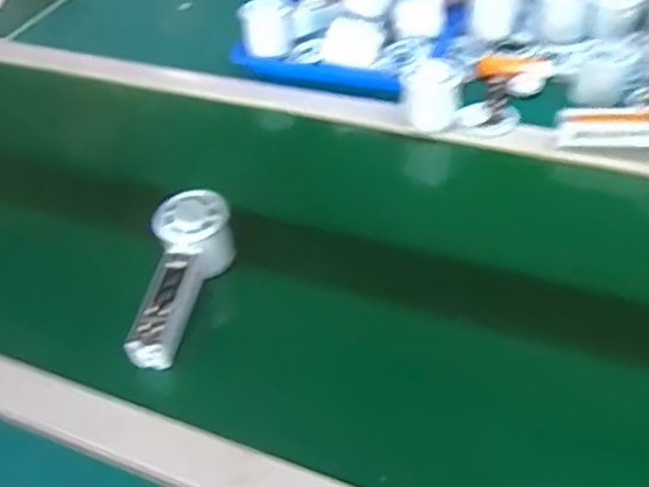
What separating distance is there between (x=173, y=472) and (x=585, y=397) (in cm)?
31.8

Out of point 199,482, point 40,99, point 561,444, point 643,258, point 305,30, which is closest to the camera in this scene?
point 199,482

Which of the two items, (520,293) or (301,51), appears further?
(301,51)

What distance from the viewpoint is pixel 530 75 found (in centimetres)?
78.5

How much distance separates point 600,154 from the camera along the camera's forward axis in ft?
2.266

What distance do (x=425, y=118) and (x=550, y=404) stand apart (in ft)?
1.083

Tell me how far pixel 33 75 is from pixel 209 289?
66.2 cm

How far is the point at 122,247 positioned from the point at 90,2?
1.468 ft

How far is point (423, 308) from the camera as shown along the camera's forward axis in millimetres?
605

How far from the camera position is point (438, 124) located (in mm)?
744

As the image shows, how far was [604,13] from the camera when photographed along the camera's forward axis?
32.34 inches

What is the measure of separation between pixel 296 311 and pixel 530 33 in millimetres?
464

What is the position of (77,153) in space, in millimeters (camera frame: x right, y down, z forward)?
(-454, -166, 1267)

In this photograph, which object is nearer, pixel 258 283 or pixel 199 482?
pixel 199 482

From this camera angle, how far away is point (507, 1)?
828 mm

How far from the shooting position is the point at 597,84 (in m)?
0.753

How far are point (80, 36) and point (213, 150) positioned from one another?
0.319 metres

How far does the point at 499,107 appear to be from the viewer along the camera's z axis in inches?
29.67

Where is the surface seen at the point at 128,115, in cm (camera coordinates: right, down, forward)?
(-33.7, -21.9, 119.0)

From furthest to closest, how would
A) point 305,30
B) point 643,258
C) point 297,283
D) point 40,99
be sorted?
point 40,99 > point 305,30 > point 643,258 > point 297,283

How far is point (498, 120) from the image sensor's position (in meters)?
0.731

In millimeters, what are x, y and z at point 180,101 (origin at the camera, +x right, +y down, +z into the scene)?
(-250, -245, 1201)

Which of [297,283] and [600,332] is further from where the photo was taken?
[297,283]
